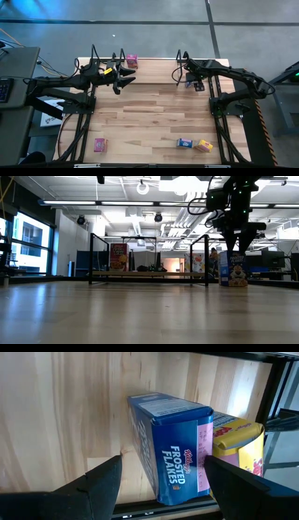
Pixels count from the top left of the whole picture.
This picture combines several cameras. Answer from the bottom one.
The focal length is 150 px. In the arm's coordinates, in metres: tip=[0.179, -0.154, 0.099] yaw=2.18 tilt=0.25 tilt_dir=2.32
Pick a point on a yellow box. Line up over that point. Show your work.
Yellow box: at (238, 445)
Going straight down, the gripper lands at: (167, 462)
Error right in the image ≈ 0.047 m
Error up in the image ≈ 0.013 m
Image right, in the arm's axes = (cos(yaw), sin(yaw)) = (cos(2.18), sin(2.18)) = (-0.572, 0.820)
Image up, in the arm's axes = (-sin(yaw), cos(yaw)) = (-0.820, -0.572)
Move = error right · image right + error up · image up = 0.047 · (-0.572, 0.820) + 0.013 · (-0.820, -0.572) = (-0.038, 0.031) m
Target = tip + move = (0.179, -0.154) + (-0.038, 0.031) = (0.141, -0.123) m
Distance to move = √((-0.038)² + 0.031²) = 0.049 m
Lined up already (within 0.02 m)? 0.049 ≥ 0.02, so no
